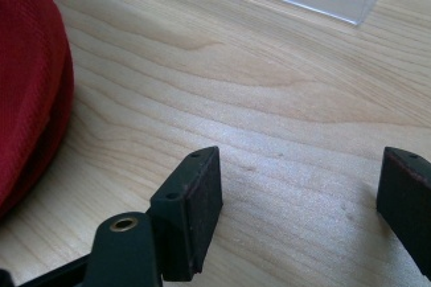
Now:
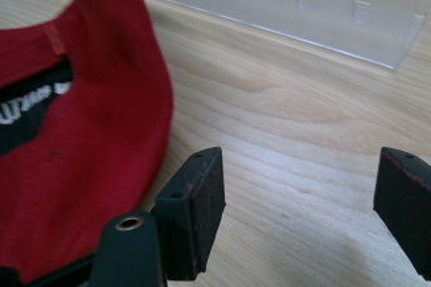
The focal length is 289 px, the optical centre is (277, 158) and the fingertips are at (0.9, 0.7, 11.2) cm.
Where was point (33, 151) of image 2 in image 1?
out of view
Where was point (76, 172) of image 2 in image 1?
out of view
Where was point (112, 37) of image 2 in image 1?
out of view
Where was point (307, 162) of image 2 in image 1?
[252, 133]
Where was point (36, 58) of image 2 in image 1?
out of view
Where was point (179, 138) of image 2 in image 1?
[91, 106]
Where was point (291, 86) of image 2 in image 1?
[237, 43]
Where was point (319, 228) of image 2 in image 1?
[264, 213]
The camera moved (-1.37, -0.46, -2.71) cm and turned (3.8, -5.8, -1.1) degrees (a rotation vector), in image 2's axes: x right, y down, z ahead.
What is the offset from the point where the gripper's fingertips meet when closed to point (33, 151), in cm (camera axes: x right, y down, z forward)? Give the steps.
In image 1: out of view, so can't triangulate
Estimated depth ~ 16.0 cm
Right of the camera ~ -13.7 cm
Down from the camera ~ -0.4 cm
From the fingertips = (right, down, depth) - fingertips = (-13.7, -0.4, 16.0) - (0.9, 0.7, 11.2) = (-14.6, -1.1, 4.8) cm
If I closed now, would that point be between the fingertips? no
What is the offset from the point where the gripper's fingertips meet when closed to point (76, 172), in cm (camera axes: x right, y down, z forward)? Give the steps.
In image 1: out of view, so can't triangulate
Estimated depth ~ 15.1 cm
Right of the camera = (x - centre x) * depth / focal length = (76 - 277) * 15.1 / 289 = -10.5 cm
Down from the camera = (y - centre y) * depth / focal length = (172 - 158) * 15.1 / 289 = 0.7 cm
From the fingertips = (right, down, depth) - fingertips = (-10.5, 0.7, 15.1) - (0.9, 0.7, 11.2) = (-11.4, 0.0, 3.9) cm
If I closed now, would that point be between the fingertips? no
